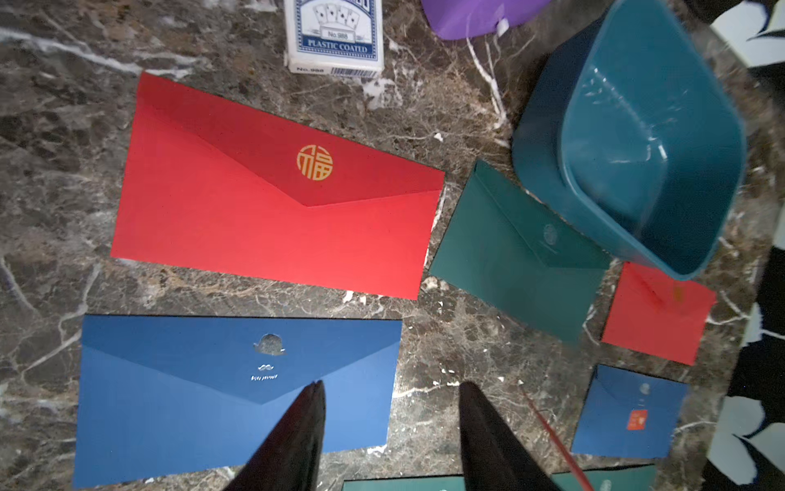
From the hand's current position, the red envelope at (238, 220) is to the left.
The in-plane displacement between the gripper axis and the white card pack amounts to 3.5 cm left and 11.7 cm up.
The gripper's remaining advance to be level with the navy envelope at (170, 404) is 6.2 cm.
